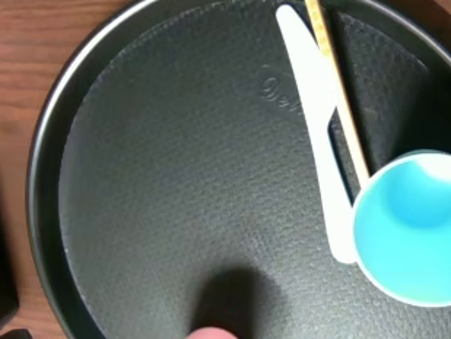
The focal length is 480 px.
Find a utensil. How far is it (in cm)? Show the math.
Pixel: (308, 66)
Edge pixels: (295, 11), (353, 262)
Apparent size = sqrt((353 - 295)**2 + (262 - 11)**2) = 258 px
Actual size ~ 16.8 cm
Depth = focal length * actual size / apparent size = 480 * 16.8 / 258 = 31.3 cm
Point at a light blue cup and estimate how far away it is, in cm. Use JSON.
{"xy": [432, 218], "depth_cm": 29.8}
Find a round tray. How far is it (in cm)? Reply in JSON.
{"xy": [175, 200], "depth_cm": 35.4}
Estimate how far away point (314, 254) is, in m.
0.335
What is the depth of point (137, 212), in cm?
36.4
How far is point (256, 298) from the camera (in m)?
0.355
